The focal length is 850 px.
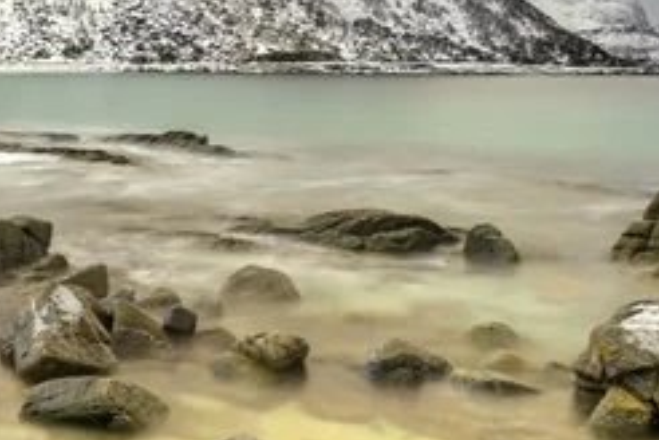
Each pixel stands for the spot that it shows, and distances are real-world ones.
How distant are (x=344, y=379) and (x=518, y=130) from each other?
35618mm

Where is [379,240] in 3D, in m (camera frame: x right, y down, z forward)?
(0.64, 0.26, 12.27)

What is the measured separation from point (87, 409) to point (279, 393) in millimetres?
1616

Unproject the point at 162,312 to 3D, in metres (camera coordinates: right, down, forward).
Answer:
(-1.71, 0.94, 8.58)

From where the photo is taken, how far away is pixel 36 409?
230 inches

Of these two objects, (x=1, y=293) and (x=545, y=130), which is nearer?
(x=1, y=293)

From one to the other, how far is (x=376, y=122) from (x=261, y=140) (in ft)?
45.4

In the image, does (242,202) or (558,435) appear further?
(242,202)

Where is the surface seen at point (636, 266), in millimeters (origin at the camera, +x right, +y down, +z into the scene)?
(3978, 581, 12117)

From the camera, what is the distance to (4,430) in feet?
18.6

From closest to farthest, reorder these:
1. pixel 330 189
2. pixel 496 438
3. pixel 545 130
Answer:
1. pixel 496 438
2. pixel 330 189
3. pixel 545 130

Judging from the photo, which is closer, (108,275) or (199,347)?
(199,347)

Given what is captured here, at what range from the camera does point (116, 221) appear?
560 inches

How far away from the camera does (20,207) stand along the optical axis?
15228 millimetres

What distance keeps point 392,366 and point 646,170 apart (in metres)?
21.1

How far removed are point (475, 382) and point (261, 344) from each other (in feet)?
5.62

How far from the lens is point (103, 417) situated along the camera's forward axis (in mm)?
5801

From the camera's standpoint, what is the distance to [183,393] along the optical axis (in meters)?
6.61

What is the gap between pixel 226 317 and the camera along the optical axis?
348 inches

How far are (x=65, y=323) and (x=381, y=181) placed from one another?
15576 mm

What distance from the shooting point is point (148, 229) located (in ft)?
44.6

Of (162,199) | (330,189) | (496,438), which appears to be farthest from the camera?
(330,189)

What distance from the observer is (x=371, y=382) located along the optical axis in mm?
7084
